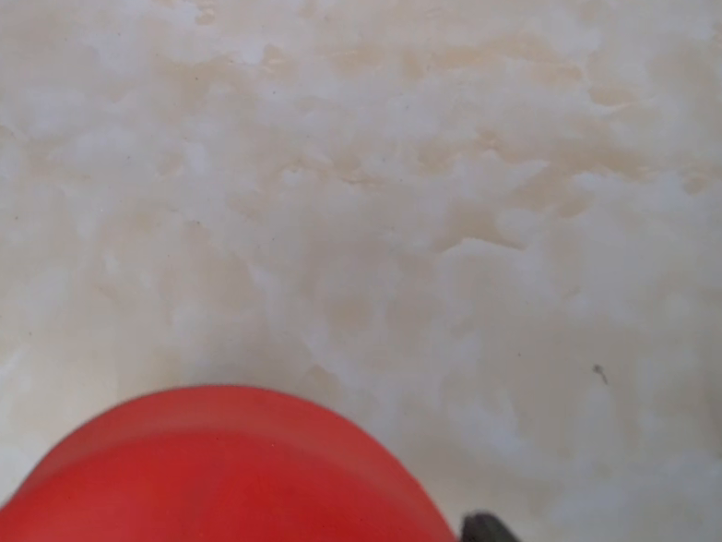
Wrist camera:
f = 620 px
<question>What's the as-the-crow-flies distance from point 619,367 to point 428,258?
a. 61 mm
b. 42 mm</question>
<answer>a</answer>
<question>Distance, point 490,481 to point 169,334?
a. 101 mm
b. 180 mm</question>
<answer>a</answer>
<question>Not the pixel distance, the real one: how far is point 470,463 from point 491,101?
a. 204 mm
b. 391 mm
c. 106 mm
d. 750 mm</question>
<answer>c</answer>
<question>How much farther from the camera is point 491,101 than point 169,334?
a. 55 mm
b. 31 mm</question>
<answer>b</answer>
<question>Could you estimate how far point 619,367 is from the camera?
a. 207 mm
b. 364 mm</question>
<answer>a</answer>
<question>What's the z-distance of point 470,463 from the camera?
a. 360 mm
b. 105 mm
c. 194 mm</question>
<answer>c</answer>
<question>Report the depth value at point 490,481.
a. 98 mm
b. 138 mm
c. 194 mm
d. 274 mm</question>
<answer>c</answer>
<question>Where along the depth axis is point 583,210, counting from the camera?
a. 437 mm
b. 214 mm</question>
<answer>b</answer>
